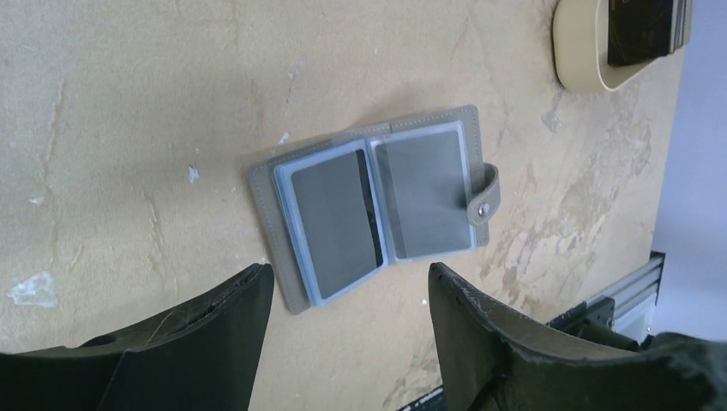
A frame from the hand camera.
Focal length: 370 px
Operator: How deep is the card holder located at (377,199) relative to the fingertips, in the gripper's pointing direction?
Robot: Only counting the approach direction, the card holder located at (377,199) is forward of the fingertip plane by 9.1 centimeters.
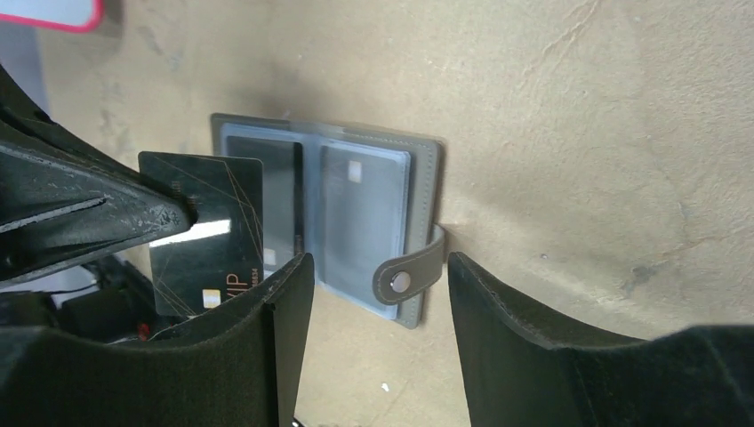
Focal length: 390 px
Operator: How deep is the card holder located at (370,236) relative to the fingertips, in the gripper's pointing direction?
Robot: Only counting the approach direction, the card holder located at (370,236) is forward of the fingertip plane by 4.3 centimeters.
